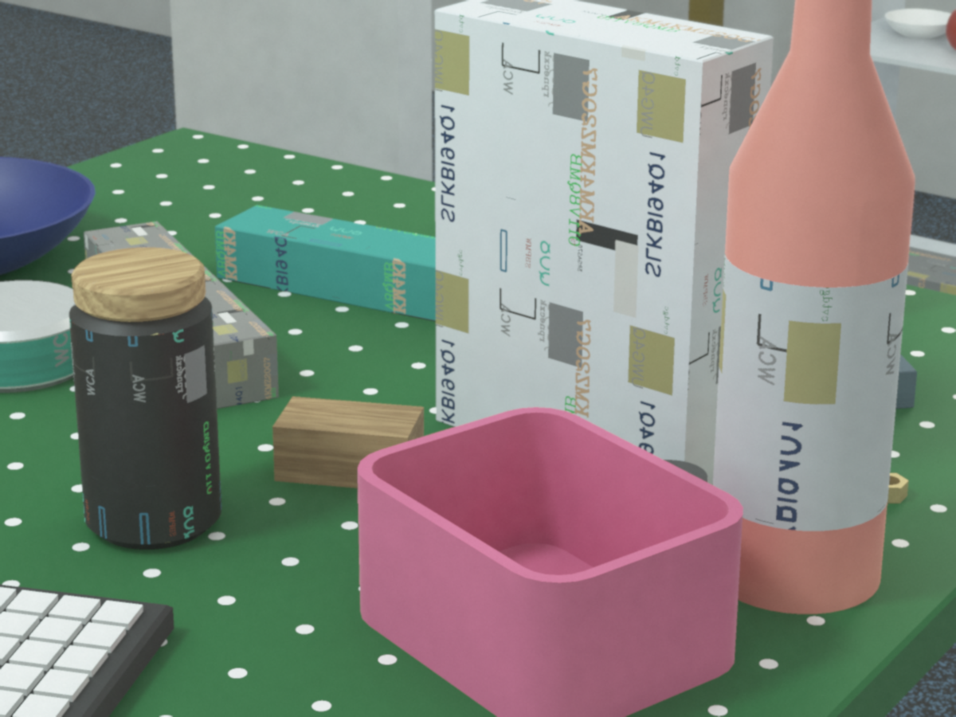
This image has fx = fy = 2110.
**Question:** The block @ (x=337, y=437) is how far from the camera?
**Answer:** Looks like 39.9 in.

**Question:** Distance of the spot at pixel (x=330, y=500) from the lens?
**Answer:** Approximately 39.7 in.

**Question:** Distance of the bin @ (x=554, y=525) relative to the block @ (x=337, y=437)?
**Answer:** About 4.8 in, straight-line.

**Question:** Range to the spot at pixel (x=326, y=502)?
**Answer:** 39.7 in, roughly.

